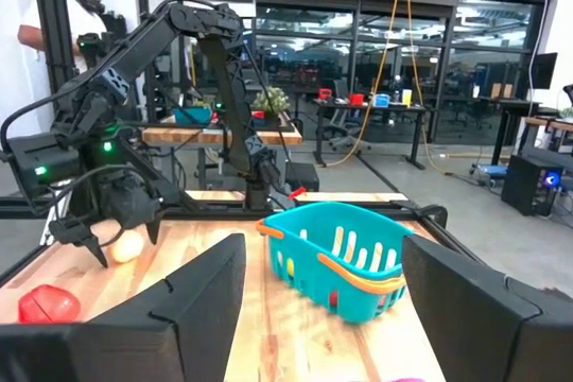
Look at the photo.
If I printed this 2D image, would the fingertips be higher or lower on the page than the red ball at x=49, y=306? higher
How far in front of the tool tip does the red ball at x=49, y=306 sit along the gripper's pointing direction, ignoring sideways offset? ~22 cm
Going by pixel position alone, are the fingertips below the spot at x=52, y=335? no
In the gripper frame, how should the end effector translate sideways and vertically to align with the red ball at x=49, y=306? left 30 cm and down 20 cm
